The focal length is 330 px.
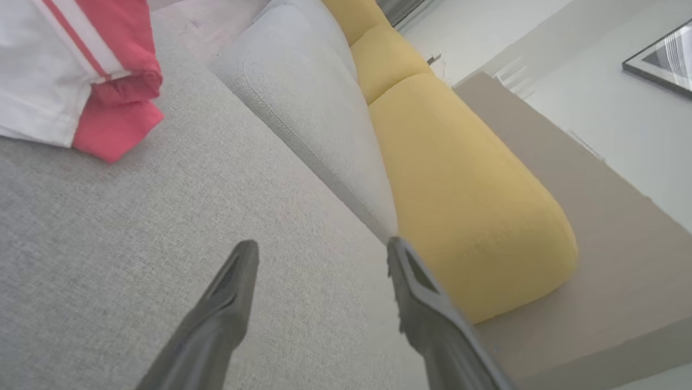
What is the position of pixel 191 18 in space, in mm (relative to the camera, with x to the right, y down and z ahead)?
(-640, -734, 1367)

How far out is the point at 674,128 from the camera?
1.27m

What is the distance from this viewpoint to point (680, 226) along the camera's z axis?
81.4 cm

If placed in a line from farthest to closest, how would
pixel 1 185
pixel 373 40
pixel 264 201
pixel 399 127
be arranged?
1. pixel 373 40
2. pixel 399 127
3. pixel 264 201
4. pixel 1 185

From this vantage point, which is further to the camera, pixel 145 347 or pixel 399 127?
pixel 399 127

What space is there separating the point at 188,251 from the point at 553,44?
7.206 feet

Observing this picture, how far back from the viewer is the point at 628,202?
3.054 ft

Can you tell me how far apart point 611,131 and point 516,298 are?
1029 millimetres

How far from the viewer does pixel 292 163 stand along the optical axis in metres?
0.44

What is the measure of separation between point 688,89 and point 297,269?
1.74 metres

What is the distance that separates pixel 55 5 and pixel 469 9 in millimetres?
2851

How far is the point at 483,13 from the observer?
2.33 m

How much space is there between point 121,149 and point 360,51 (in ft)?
7.94

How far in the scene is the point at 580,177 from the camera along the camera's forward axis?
1.07 m

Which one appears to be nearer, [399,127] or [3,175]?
[3,175]

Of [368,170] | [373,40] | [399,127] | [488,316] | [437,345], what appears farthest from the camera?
[373,40]

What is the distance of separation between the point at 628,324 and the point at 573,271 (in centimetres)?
15.5

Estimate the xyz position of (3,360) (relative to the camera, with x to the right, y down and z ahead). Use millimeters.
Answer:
(-138, 66, 113)

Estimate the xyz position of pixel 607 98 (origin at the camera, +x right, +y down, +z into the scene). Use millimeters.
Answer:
(1170, -432, 1564)

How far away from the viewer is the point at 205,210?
24.4cm

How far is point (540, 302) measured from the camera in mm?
888

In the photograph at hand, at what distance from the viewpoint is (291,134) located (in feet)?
2.05

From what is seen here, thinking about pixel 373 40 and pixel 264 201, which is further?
pixel 373 40
